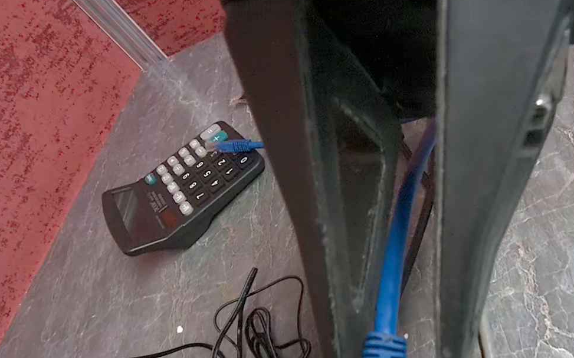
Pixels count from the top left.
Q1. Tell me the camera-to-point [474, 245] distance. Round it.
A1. Roughly 7 cm from the viewpoint.

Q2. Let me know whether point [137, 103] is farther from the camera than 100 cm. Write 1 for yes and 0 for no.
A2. 0

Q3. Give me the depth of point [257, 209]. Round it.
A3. Point [257, 209] sits about 38 cm away.

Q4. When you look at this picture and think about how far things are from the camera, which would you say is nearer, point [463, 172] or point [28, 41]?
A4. The closer one is point [463, 172].

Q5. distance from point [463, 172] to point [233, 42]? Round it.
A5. It's about 6 cm.

